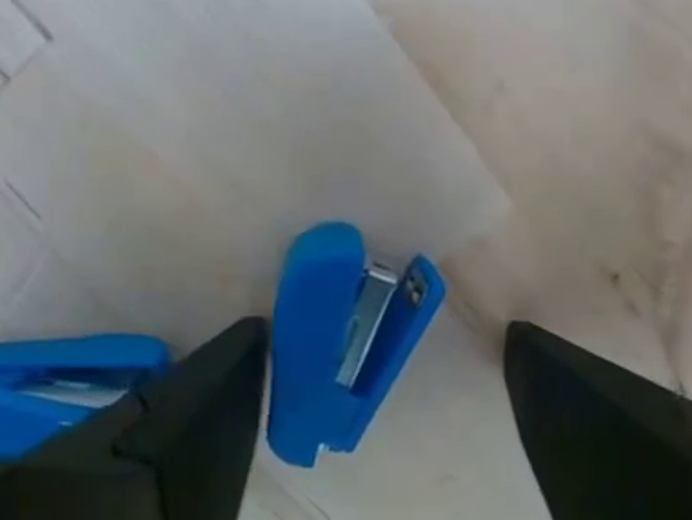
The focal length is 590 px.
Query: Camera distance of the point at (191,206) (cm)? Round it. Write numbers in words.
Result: Ten centimetres
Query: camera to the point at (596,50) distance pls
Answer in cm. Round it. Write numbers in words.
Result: Ten centimetres
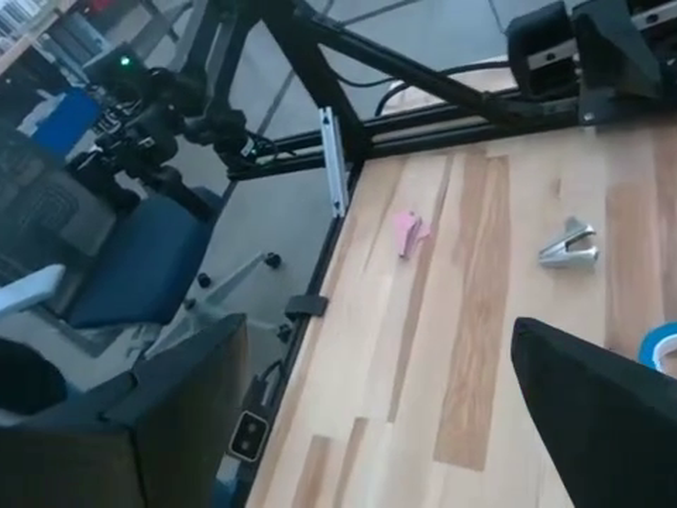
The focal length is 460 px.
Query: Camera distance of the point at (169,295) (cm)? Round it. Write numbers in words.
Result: One hundred thirty-three centimetres
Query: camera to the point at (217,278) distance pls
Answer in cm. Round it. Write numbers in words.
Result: Two hundred thirteen centimetres
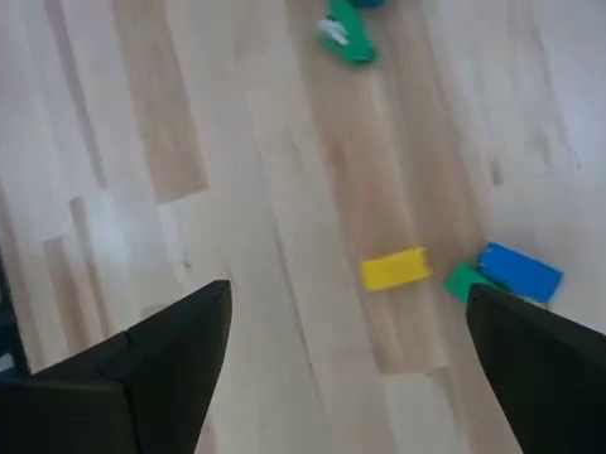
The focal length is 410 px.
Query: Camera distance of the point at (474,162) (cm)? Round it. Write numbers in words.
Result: Twenty-three centimetres
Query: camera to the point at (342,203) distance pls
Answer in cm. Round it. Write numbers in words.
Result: Twenty-six centimetres
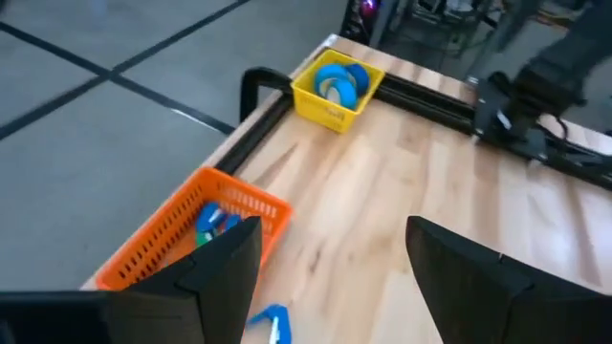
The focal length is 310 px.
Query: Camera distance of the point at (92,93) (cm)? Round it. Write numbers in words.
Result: One hundred sixty-nine centimetres
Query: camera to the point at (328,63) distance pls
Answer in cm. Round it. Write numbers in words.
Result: Fifty-six centimetres
